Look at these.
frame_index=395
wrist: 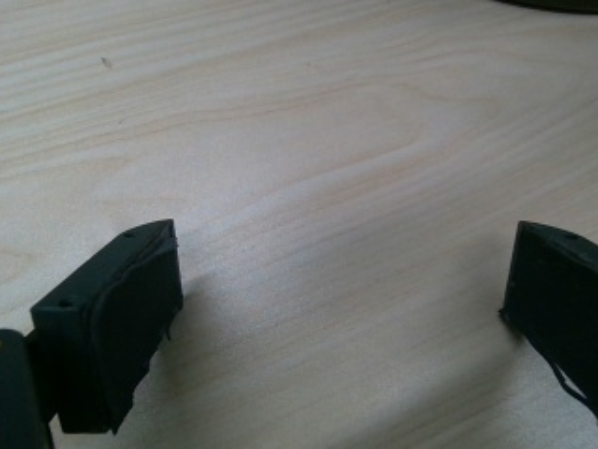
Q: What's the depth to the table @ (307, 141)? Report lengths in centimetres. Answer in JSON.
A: {"estimate_cm": 13.1}
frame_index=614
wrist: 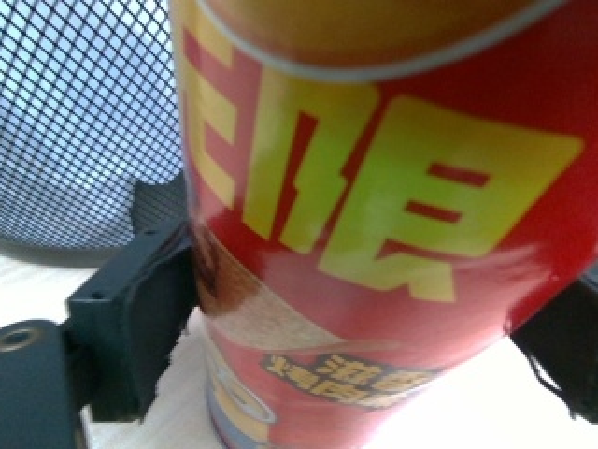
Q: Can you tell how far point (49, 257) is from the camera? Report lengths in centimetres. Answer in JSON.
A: {"estimate_cm": 18.4}
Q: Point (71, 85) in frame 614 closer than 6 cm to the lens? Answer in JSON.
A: {"estimate": false}
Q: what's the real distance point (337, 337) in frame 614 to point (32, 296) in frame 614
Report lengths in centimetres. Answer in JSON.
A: {"estimate_cm": 16.8}
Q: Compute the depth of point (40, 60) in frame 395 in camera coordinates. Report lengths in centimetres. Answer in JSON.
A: {"estimate_cm": 14.7}
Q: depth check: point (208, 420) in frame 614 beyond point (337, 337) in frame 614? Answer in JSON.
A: {"estimate": true}
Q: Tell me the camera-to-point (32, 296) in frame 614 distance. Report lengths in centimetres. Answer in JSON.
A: {"estimate_cm": 17.8}
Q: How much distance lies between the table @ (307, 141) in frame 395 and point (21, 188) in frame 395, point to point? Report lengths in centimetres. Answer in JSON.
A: {"estimate_cm": 8.8}
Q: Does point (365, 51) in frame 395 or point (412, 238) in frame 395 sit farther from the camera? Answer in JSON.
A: {"estimate": "point (365, 51) in frame 395"}
